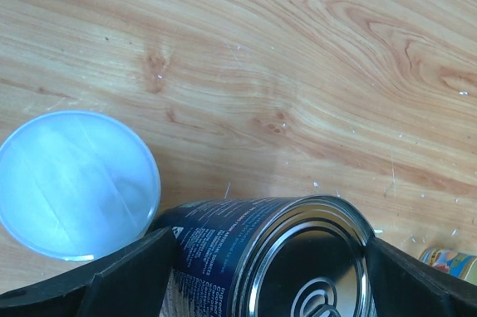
- To get closer to the white plastic lid, which way should the gripper slide sideways in the camera's view, left or right?
= left
- Would a leftward sideways sweep of the gripper, in the camera's view, be the direction that could clip the white plastic lid?
= yes
